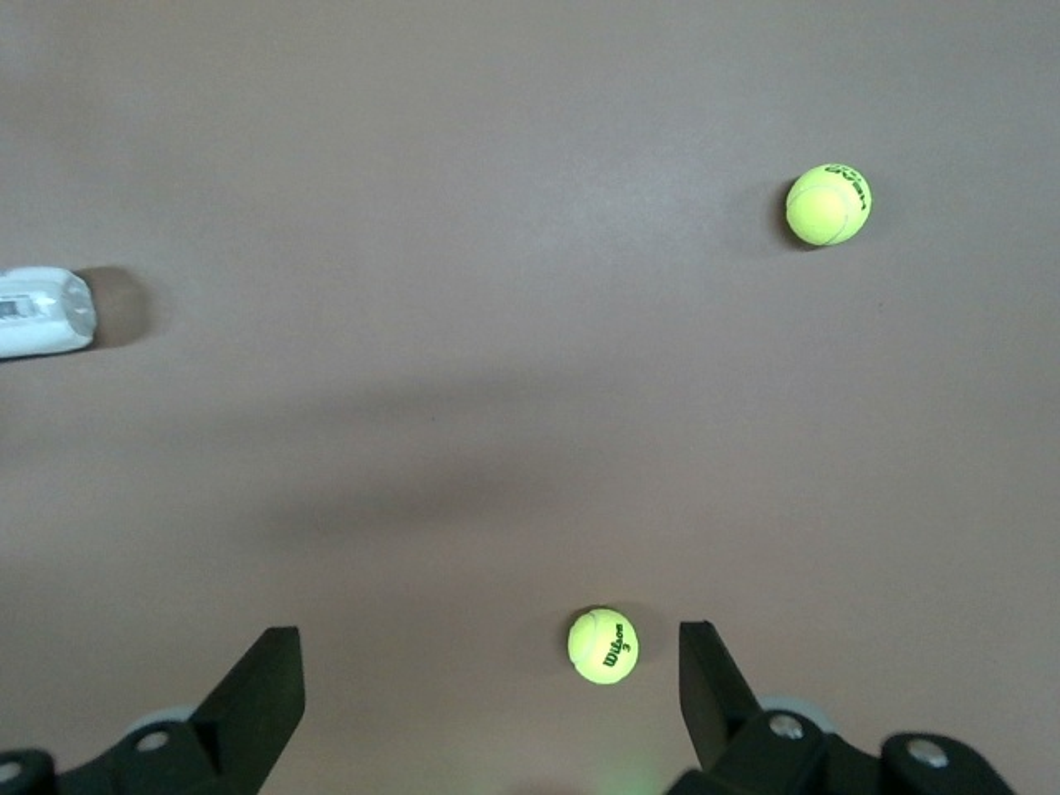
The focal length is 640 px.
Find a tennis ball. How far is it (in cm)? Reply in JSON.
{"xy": [830, 199], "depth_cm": 52.5}
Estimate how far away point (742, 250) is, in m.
0.590
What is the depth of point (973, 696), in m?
0.666
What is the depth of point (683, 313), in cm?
60.0
